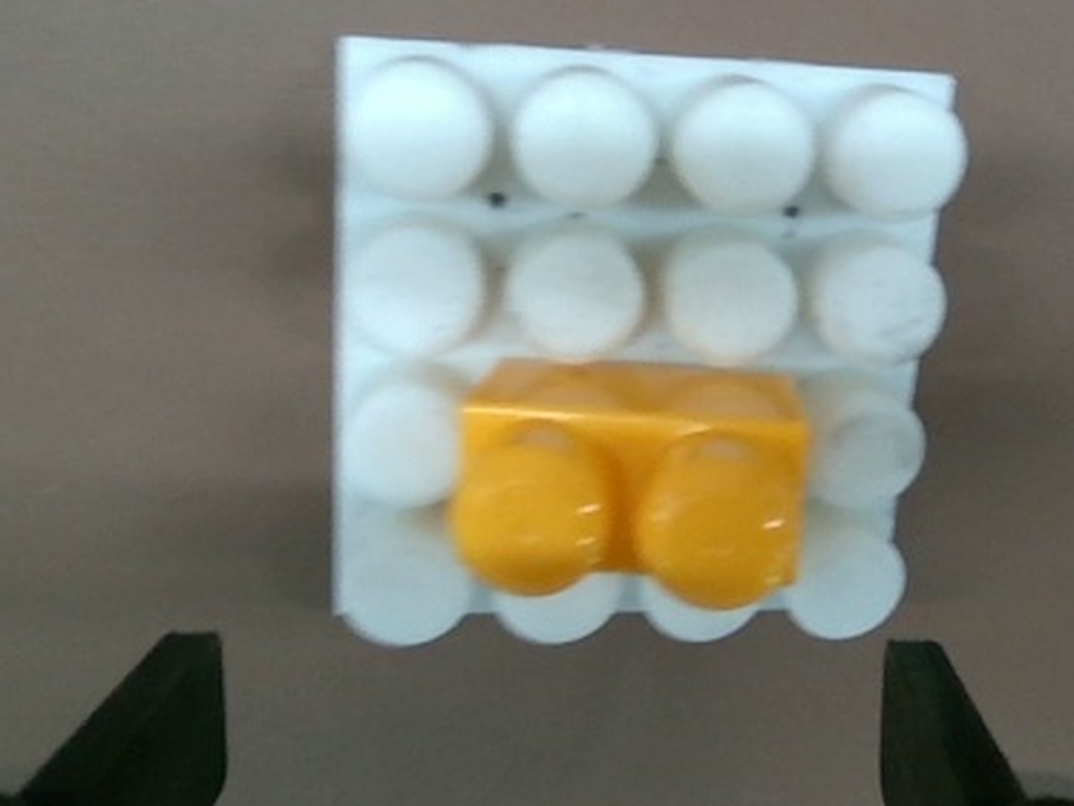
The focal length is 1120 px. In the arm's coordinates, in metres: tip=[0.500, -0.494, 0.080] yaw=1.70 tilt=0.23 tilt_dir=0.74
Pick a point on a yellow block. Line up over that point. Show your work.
Yellow block: pixel (608, 464)
Spot straight below the gripper: (545, 561)
Offset right in the image: about 0.013 m
Offset up in the image: about 0.011 m
Image right, in the arm's axes = (cos(yaw), sin(yaw)) = (cos(1.70), sin(1.70)) = (-0.129, 0.992)
Image up, in the arm's axes = (-sin(yaw), cos(yaw)) = (-0.992, -0.129)
Move = offset right * image right + offset up * image up = 0.013 * (-0.129, 0.992) + 0.011 * (-0.992, -0.129) = (-0.013, 0.011) m
New position = tip + move = (0.500, -0.494) + (-0.013, 0.011) = (0.487, -0.483) m
Distance to move = sqrt((-0.013)^2 + 0.011^2) = 0.017 m
Already lined up (within 0.02 m)? 0.017 < 0.02, so yes
